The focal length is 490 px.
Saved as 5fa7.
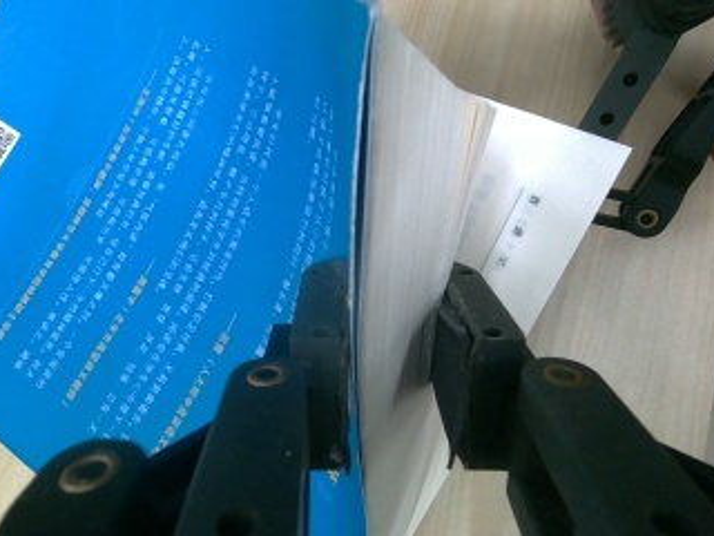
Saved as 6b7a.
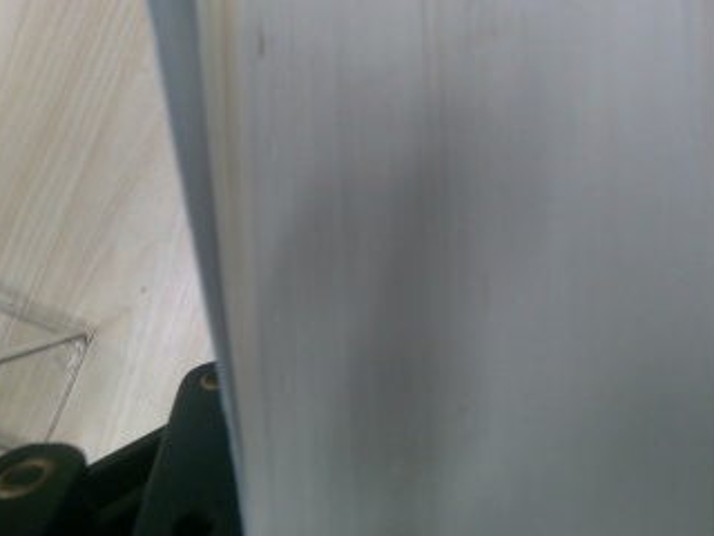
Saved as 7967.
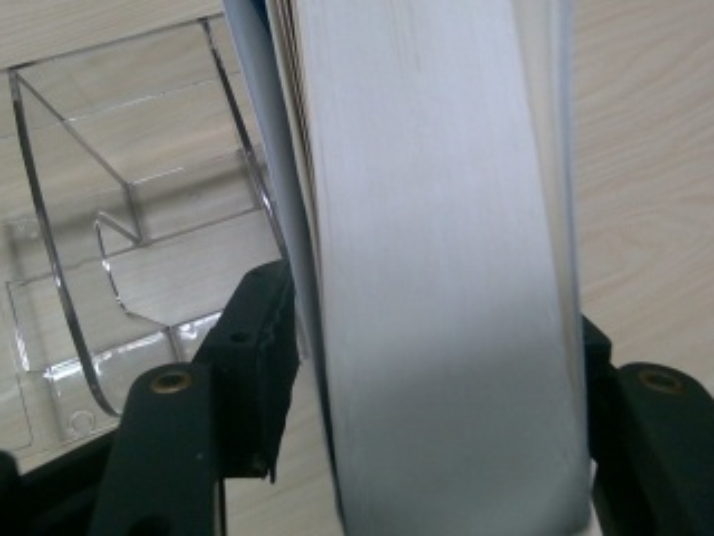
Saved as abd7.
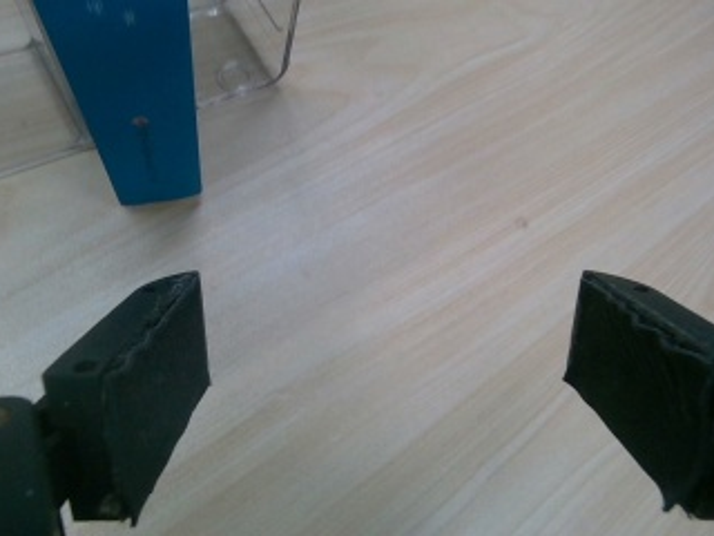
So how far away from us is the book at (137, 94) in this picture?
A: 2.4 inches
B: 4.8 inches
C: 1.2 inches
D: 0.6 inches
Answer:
B
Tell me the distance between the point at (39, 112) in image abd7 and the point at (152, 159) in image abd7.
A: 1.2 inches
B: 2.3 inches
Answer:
B
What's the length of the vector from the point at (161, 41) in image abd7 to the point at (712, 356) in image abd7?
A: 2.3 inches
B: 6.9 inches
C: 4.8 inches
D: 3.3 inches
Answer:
C
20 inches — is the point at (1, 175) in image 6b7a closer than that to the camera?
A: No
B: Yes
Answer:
B
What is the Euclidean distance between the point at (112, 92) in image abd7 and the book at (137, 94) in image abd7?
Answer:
0.2 inches
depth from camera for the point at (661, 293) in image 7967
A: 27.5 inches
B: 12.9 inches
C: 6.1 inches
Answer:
B
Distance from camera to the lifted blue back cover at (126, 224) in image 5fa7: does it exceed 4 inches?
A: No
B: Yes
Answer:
B
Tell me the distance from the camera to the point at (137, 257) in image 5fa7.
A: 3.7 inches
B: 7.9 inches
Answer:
B
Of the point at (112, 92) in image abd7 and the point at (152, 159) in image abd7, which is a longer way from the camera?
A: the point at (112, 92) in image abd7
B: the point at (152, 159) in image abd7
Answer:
B
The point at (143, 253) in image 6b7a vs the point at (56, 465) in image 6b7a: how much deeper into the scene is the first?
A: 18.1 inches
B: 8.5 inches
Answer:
B
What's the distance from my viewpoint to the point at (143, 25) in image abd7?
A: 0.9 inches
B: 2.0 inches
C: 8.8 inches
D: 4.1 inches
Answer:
D
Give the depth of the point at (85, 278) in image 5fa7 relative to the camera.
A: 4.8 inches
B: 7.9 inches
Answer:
B
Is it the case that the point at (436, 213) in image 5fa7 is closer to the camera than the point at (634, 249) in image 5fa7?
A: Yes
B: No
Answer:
A
